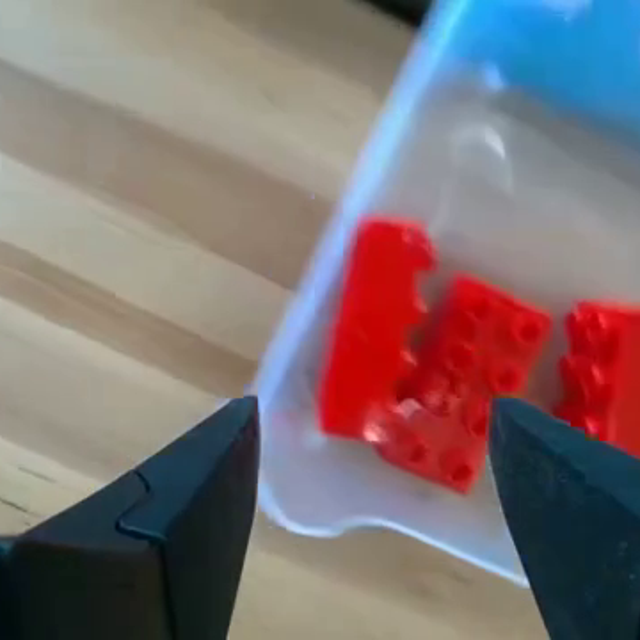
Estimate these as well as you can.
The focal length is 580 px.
Operator: Quick one: is the red blocks seen at x=582, y=381 leftward of the tool tip? Write 1 for yes and 0 for no.
Robot: 0
Operator: In the direction the fingers point, how far is the red blocks seen at x=582, y=381 ahead of the jaws? Report lengths in m. Tell me briefly.
Robot: 0.064 m more.
